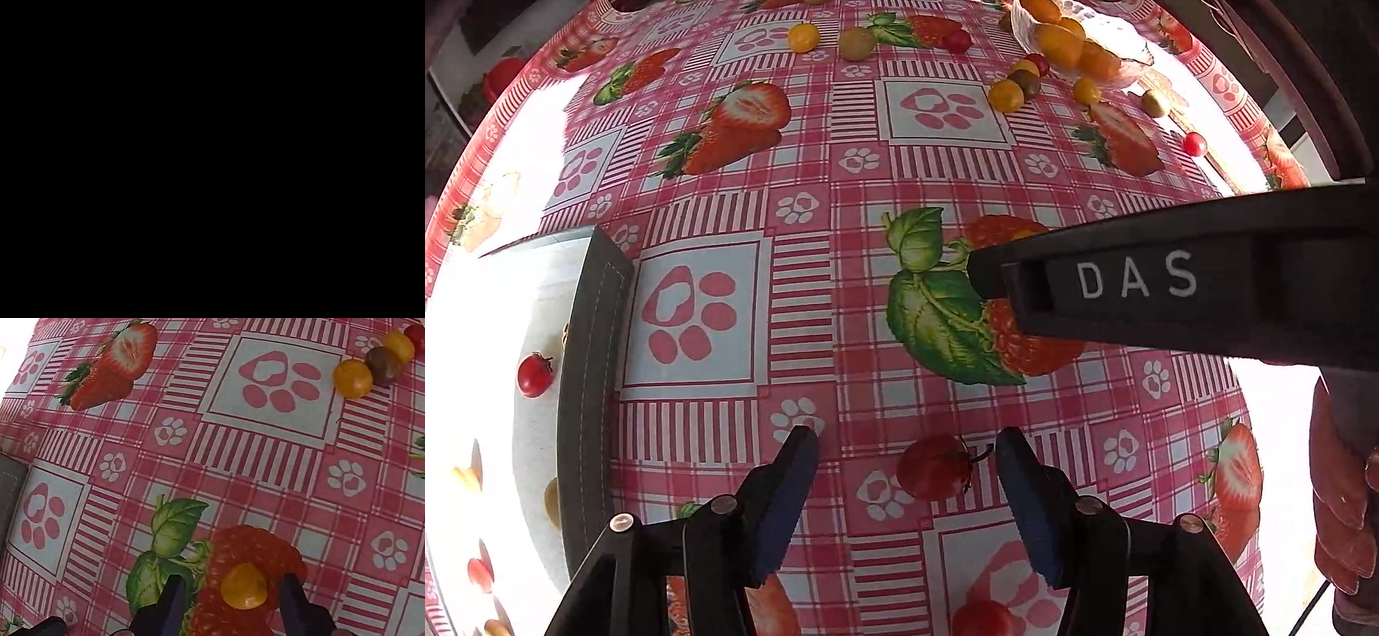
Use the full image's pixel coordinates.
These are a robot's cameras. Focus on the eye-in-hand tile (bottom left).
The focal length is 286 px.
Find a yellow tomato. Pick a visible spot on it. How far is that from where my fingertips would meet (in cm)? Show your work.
Where the fingertips would meet: pixel (233, 589), depth ≈ 12.9 cm
Yellow tomato: pixel (244, 585), depth ≈ 11.4 cm
Ahead = object depth − fingertip depth = 11.4 − 12.9 = -1.5 cm
Right of the fingertips ≈ 0.4 cm
Down from the fingertips ≈ -0.6 cm
Straight-line distance = √(ahead² + right² + down²) = √((-1.5)² + 0.4² + (-0.6)²) = 1.7 cm
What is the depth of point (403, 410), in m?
0.129
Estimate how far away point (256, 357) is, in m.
0.152
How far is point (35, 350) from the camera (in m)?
0.211
